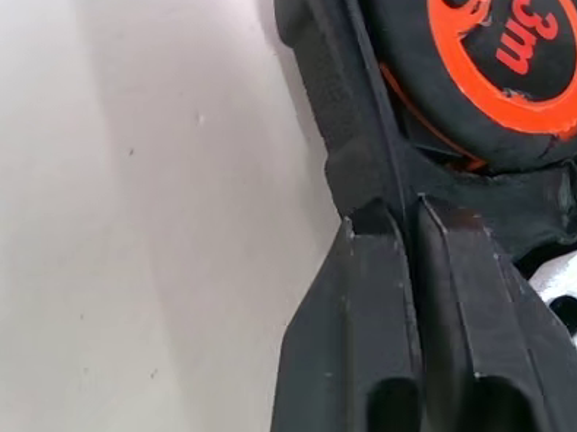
- If you stretched a string from the tape measure @ (509, 41) straight to pixel (243, 384), how long would it be? No need to be exact. Tell me briefly.
- About 8 cm, straight-line.
- If you stretched a string from pixel (563, 127) straight to pixel (481, 72), how long would it be? No need to be exact. Tell me briefly.
- About 2 cm, straight-line.
- If you stretched a string from pixel (365, 82) straight to pixel (555, 161), how long would it be? No need to be exact. Tell me briefly.
- About 4 cm, straight-line.
